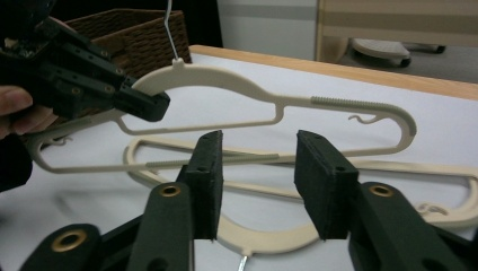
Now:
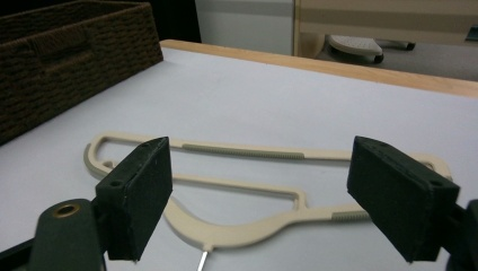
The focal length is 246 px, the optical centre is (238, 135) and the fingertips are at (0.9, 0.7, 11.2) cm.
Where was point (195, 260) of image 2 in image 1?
[234, 264]
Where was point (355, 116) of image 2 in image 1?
[391, 125]
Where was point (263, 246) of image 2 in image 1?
[301, 253]
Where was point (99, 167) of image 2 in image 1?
[138, 170]
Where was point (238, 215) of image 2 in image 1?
[275, 221]
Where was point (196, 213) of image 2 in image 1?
[234, 218]
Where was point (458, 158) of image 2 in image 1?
out of view
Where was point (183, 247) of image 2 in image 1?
[222, 251]
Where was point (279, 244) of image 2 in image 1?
[317, 252]
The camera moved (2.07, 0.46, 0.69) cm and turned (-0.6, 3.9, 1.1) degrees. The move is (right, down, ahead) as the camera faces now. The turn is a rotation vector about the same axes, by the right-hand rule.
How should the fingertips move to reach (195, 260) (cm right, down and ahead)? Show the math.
Match in image 1: (234, 264)
Lens distortion: small
Without the rotation = (234, 264) rotated by (0.6, -3.9, -1.1) degrees = (220, 261)
Parallax in x = 220 - 195 = 25 px
Pixels from centre = 220 - 238 = -18 px
Depth = (focal length * move right - pixels from centre * move ahead) / parallax = (246 * 2.07 - (-18) * 0.69) / 25 = (509.22 - (-12.42)) / 25 = 521.64 / 25 = 20.9 cm
Right of the camera = (x - centre x) * depth / focal length = (195 - 238) * 20.9 / 246 = -3.7 cm
Down from the camera = (y - centre y) * depth / focal length = (260 - 135) * 20.9 / 246 = 10.6 cm
From the fingertips = (right, down, depth) - fingertips = (-3.7, 10.6, 20.9) - (0.9, 0.7, 11.2) = (-4.6, 9.9, 9.7) cm
Would closing now pinch that exact spot? no
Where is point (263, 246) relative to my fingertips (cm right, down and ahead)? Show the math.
Match in image 1: (301, 253)
Lens distortion: small
Without the rotation = (301, 253) rotated by (0.6, -3.9, -1.1) degrees = (285, 247)
Parallax in x = 285 - 263 = 22 px
Pixels from centre = 285 - 238 = 47 px
Depth = (focal length * move right - pixels from centre * move ahead) / parallax = (246 * 2.07 - 47 * 0.69) / 22 = (509.22 - 32.43) / 22 = 476.79 / 22 = 21.7 cm
Right of the camera = (x - centre x) * depth / focal length = (263 - 238) * 21.7 / 246 = 2.2 cm
Down from the camera = (y - centre y) * depth / focal length = (246 - 135) * 21.7 / 246 = 9.8 cm
From the fingertips = (right, down, depth) - fingertips = (2.2, 9.8, 21.7) - (0.9, 0.7, 11.2) = (1.3, 9.1, 10.5) cm
Would closing now pinch that exact spot? no
